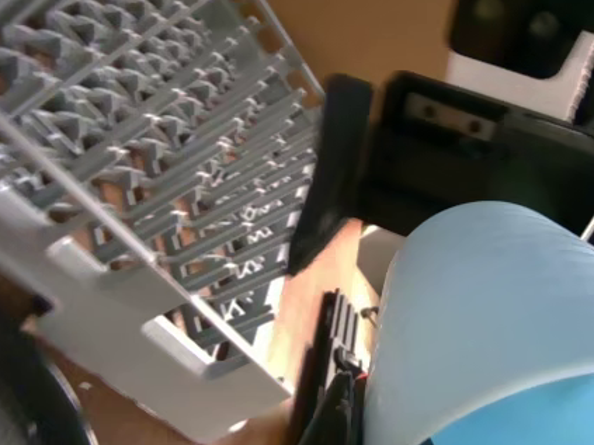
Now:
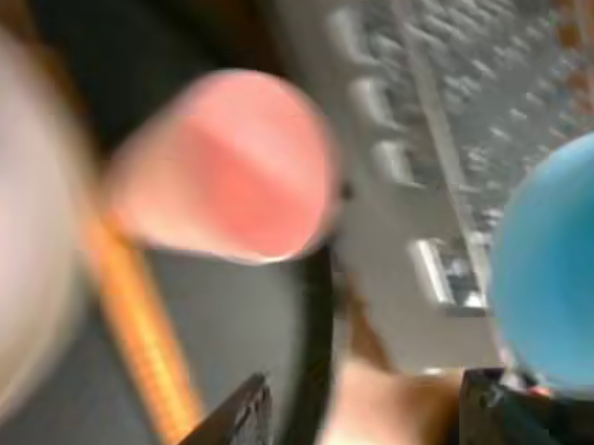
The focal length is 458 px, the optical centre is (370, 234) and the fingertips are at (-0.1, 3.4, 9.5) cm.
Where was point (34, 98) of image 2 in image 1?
out of view
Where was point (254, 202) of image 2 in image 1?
out of view
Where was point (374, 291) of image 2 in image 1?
[130, 387]
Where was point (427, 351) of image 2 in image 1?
[219, 414]
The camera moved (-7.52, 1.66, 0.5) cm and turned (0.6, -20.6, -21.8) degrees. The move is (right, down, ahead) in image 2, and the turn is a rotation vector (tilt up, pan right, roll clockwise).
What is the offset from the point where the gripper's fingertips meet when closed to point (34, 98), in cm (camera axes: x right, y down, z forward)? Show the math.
In image 1: out of view, so can't triangulate
Depth ~ 17.7 cm
Right of the camera ~ -13.2 cm
Down from the camera ~ -5.3 cm
From the fingertips = (right, down, depth) - fingertips = (-13.2, -5.3, 17.7) - (-0.1, 3.4, 9.5) = (-13.1, -8.7, 8.2) cm
Between the fingers? no
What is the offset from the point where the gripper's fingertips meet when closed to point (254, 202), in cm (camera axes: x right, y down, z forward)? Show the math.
In image 1: out of view, so can't triangulate
Depth ~ 19.1 cm
Right of the camera = (x - centre x) * depth / focal length = (254 - 370) * 19.1 / 458 = -4.8 cm
Down from the camera = (y - centre y) * depth / focal length = (202 - 234) * 19.1 / 458 = -1.3 cm
From the fingertips = (right, down, depth) - fingertips = (-4.8, -1.3, 19.1) - (-0.1, 3.4, 9.5) = (-4.7, -4.7, 9.6) cm
Between the fingers? no
